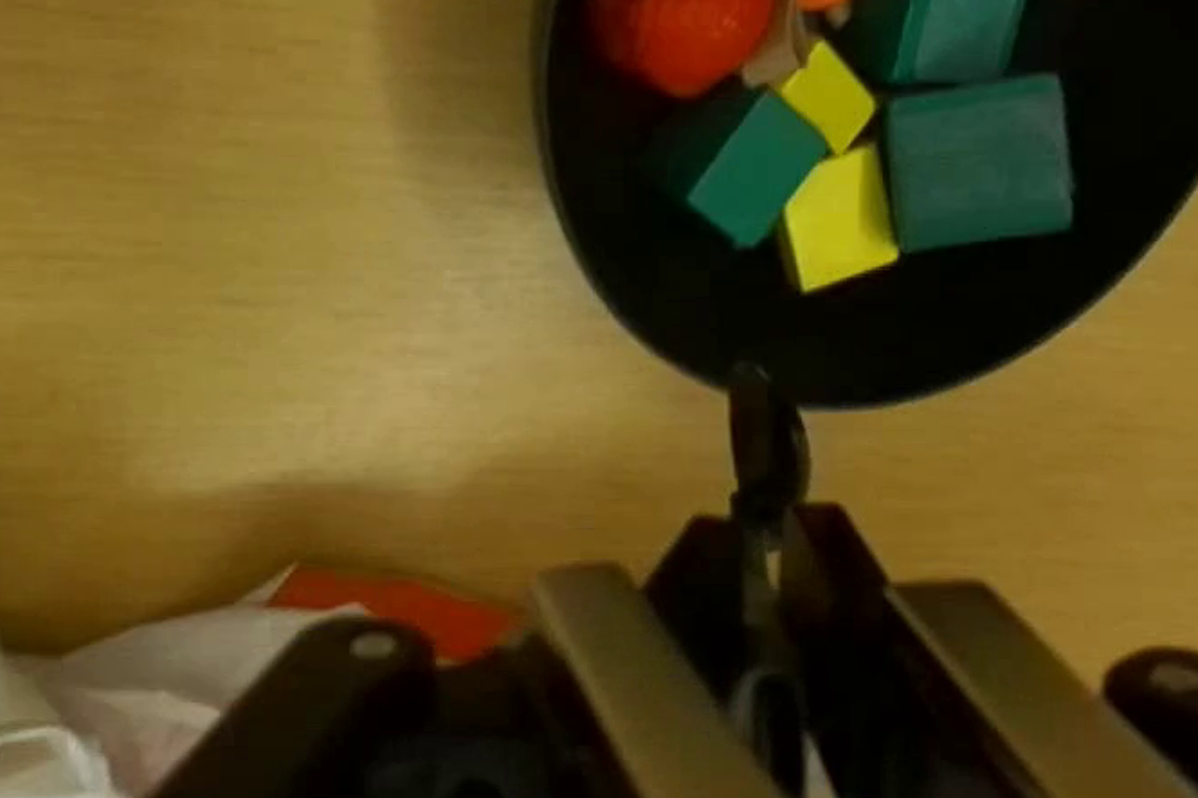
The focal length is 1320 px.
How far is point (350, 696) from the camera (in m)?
0.113
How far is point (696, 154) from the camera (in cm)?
31.3
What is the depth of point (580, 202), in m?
0.299
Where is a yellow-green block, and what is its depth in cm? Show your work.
Location: (840, 213)
Edges: (818, 167), (855, 276)
Apparent size = sqrt((855 - 818)^2 + (276 - 167)^2) = 115 px
Physical size: about 3.0 cm
Depth = focal length * physical size / apparent size = 1320 * 3.0 / 115 = 34.4 cm
